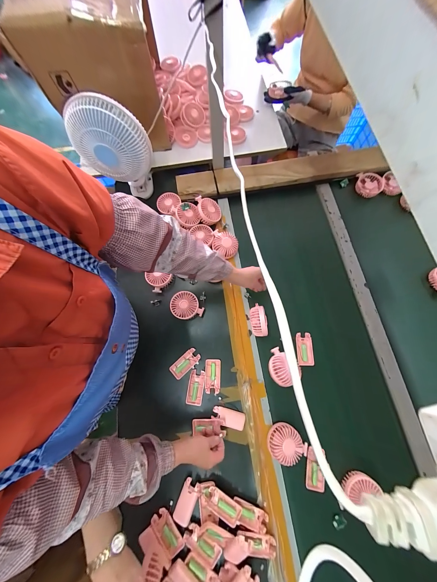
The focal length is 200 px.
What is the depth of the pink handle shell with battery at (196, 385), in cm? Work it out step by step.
Endpoints: (195, 369), (189, 405)
True span ≈ 11.0 cm
Span in pixels = √((195 - 189)² + (405 - 369)²) = 36 px
Depth = focal length · true span / span in pixels = 200 · 11.0 / 36 = 61.1 cm
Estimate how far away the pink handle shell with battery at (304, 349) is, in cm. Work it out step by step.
Endpoints: (305, 332), (308, 366)
True span ≈ 10.4 cm
Span in pixels = √((308 - 305)² + (366 - 332)²) = 34 px
Depth = focal length · true span / span in pixels = 200 · 10.4 / 34 = 61.2 cm
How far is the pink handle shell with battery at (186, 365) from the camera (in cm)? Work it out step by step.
Endpoints: (174, 376), (199, 353)
True span ≈ 10.2 cm
Span in pixels = √((199 - 174)² + (376 - 353)²) = 34 px
Depth = focal length · true span / span in pixels = 200 · 10.2 / 34 = 60.0 cm
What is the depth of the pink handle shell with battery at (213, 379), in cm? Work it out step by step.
Endpoints: (215, 359), (214, 394)
True span ≈ 10.7 cm
Span in pixels = √((215 - 214)² + (394 - 359)²) = 35 px
Depth = focal length · true span / span in pixels = 200 · 10.7 / 35 = 61.1 cm
